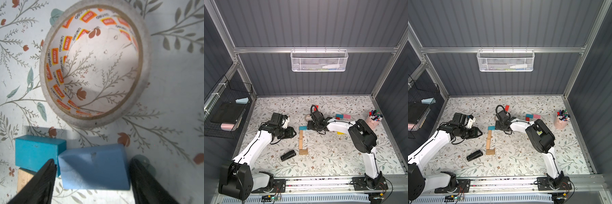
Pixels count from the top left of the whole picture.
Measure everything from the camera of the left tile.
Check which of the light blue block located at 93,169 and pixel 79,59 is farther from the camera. pixel 79,59
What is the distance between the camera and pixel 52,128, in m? about 0.13 meters
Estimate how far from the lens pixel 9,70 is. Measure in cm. about 15 centimeters
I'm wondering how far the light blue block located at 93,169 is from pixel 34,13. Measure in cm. about 17 centimeters
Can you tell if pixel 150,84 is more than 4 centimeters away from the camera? yes
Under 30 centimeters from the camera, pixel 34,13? yes
